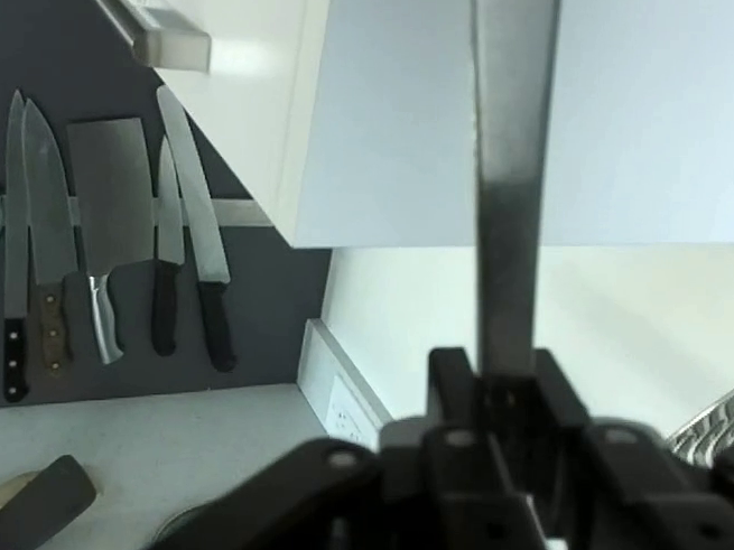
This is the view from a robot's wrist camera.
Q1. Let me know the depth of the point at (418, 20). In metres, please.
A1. 0.28 m

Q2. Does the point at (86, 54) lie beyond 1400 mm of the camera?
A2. nope

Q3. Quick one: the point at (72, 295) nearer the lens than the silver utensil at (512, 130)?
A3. nope

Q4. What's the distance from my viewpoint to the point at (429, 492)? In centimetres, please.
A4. 11 cm

